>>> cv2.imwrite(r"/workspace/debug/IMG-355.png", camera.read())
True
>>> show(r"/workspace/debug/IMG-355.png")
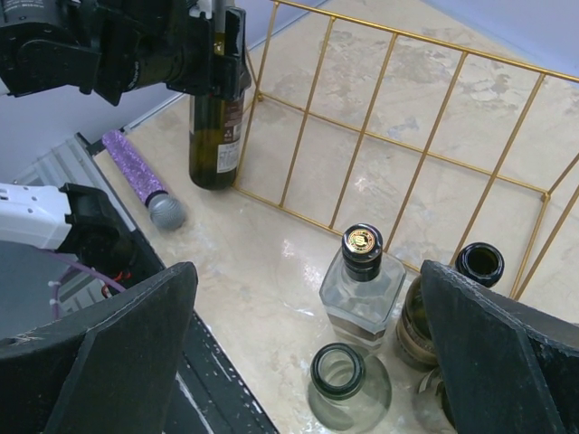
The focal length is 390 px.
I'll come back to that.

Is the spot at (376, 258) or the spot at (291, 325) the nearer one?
The spot at (376, 258).
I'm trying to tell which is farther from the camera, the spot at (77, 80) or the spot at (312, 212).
The spot at (312, 212).
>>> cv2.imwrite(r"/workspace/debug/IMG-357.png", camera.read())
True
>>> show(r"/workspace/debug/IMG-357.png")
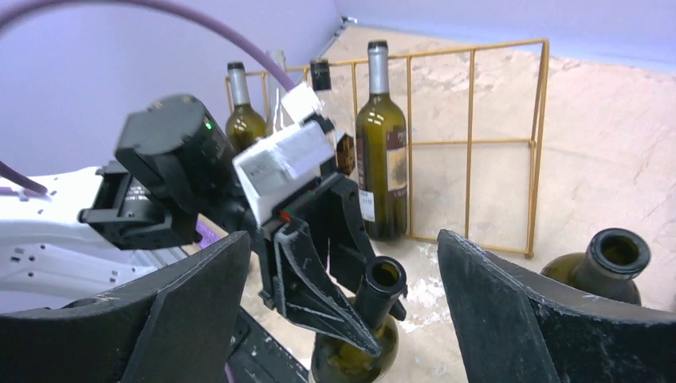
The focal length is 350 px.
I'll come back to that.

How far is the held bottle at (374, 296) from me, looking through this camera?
Around 23.8 cm.
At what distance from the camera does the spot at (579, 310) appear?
Around 6.5 cm.
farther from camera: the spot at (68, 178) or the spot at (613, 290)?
The spot at (68, 178).
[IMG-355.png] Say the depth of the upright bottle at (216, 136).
Around 55.5 cm.
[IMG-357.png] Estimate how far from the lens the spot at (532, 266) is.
Around 48.1 cm.
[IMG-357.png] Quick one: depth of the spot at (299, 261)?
Around 22.7 cm.
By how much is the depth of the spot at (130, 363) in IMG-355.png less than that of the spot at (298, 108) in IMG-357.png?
11.4 cm.
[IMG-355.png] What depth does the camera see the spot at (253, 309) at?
Around 55.0 cm.
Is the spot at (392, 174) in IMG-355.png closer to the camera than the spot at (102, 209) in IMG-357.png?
Nope.
